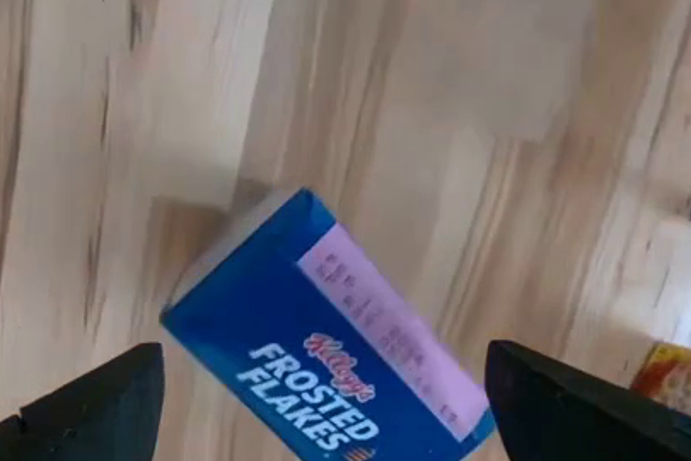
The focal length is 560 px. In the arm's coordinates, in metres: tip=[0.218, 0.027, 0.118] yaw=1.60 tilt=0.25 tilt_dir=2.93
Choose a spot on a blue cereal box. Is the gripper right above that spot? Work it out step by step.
Blue cereal box: at (289, 316)
Where the gripper would land: (328, 354)
Offset right in the image ≈ -0.008 m
Offset up in the image ≈ 0.008 m
Image right, in the arm's axes = (cos(yaw), sin(yaw)) = (cos(1.60), sin(1.60)) = (-0.029, 1.000)
Image up, in the arm's axes = (-sin(yaw), cos(yaw)) = (-1.000, -0.029)
Move = offset right × image right + offset up × image up = -0.008 × (-0.029, 1.000) + 0.008 × (-1.000, -0.029) = (-0.008, -0.008) m
Target = tip + move = (0.218, 0.027) + (-0.008, -0.008) = (0.210, 0.019) m
Length of the move = √((-0.008)² + (-0.008)²) = 0.011 m
Lined up (within 0.02 m)? 0.011 < 0.02, so yes
